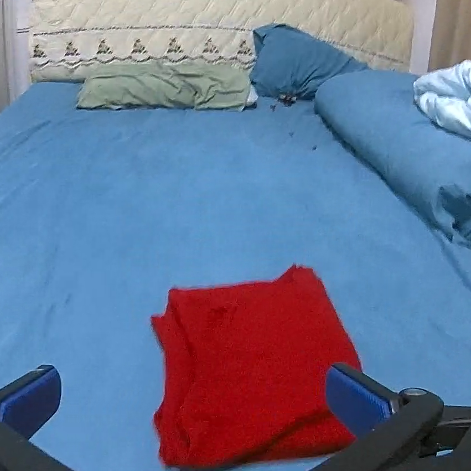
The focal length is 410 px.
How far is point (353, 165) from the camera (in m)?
1.02
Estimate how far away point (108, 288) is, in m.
0.58
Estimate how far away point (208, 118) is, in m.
1.28
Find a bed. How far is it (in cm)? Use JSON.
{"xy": [87, 221], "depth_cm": 72.5}
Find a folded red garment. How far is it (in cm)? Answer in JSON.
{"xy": [248, 366], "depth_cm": 44.3}
